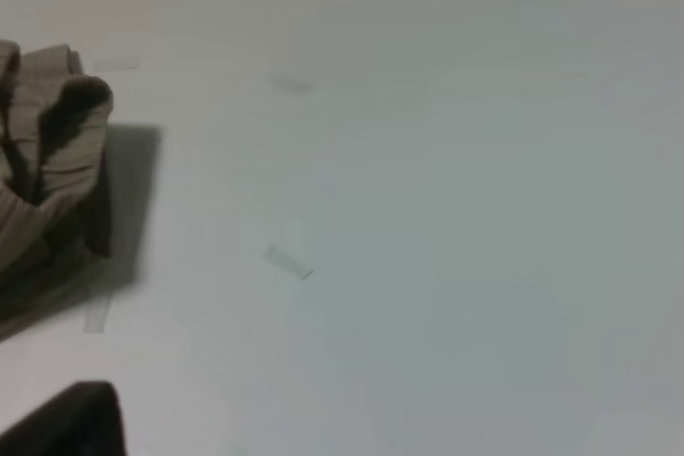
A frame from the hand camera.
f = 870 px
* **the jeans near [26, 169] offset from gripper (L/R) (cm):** left: 20.2
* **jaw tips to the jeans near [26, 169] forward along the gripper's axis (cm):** 33.8
